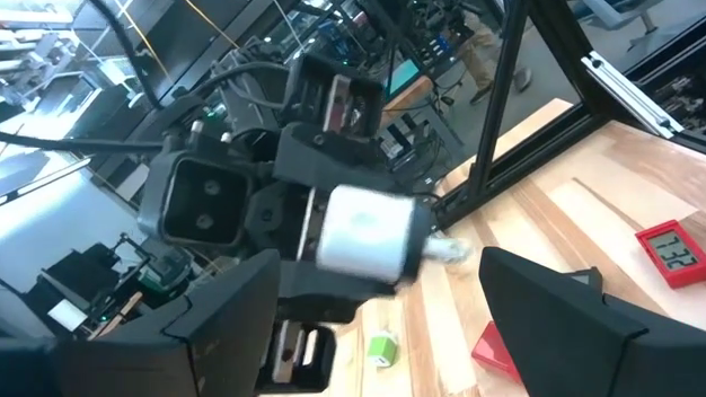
3D dist the spot at (176, 52) to the spot at (37, 176): 205.7 cm
estimated depth of the spot at (37, 176): 393.2 cm
the spot at (458, 204) distance from the spot at (253, 262): 58.7 cm
the spot at (176, 52) depth (from camera): 437.5 cm
sensor-to-spot at (458, 204) distance: 64.0 cm
point-to-point distance the spot at (195, 349)–the spot at (107, 169): 562.6 cm
